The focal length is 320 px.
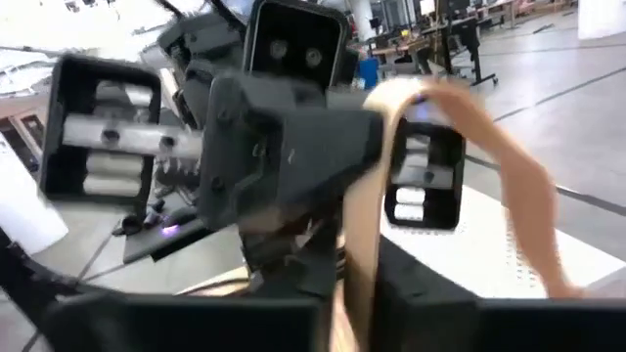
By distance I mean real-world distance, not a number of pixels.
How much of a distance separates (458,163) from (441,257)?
28.9 centimetres

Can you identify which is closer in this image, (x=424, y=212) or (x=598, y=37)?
(x=424, y=212)

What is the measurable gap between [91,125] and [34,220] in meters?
4.679

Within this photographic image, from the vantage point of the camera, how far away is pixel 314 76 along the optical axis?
16.6 centimetres

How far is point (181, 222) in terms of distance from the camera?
95.4 centimetres

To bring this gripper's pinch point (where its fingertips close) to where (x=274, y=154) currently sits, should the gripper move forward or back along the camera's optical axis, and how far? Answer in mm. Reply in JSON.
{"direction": "back", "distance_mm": 19}

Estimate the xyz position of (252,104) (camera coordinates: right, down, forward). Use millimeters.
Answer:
(-20, -25, 105)

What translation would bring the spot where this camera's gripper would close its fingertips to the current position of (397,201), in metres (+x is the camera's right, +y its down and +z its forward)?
(0.034, -0.006, 0.060)

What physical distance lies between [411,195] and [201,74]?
0.148m

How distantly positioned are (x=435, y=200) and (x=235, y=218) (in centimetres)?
10.7

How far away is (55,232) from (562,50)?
7384mm

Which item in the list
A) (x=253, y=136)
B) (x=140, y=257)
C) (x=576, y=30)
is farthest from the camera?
(x=576, y=30)

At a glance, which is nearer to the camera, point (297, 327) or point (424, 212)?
point (297, 327)

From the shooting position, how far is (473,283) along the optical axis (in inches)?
14.13

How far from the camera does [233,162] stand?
0.386ft

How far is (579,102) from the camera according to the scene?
3.138m

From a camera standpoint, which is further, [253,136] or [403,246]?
[403,246]

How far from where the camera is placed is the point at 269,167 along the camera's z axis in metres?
0.092

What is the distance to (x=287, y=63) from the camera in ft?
0.532

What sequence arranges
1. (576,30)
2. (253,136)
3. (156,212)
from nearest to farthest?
(253,136), (156,212), (576,30)

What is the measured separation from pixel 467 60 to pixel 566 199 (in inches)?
136.01

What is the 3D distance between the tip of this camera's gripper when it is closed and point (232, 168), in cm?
4.7

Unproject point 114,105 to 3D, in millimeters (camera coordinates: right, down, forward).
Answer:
(-80, -30, 127)

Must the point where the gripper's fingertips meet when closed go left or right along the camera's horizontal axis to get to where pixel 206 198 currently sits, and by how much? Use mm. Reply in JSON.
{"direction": "left", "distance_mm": 50}

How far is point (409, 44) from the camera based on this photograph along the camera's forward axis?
4.624 metres

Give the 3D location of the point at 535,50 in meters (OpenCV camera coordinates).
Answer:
(3.604, -2.085, 5.125)

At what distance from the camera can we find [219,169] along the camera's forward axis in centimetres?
11.7
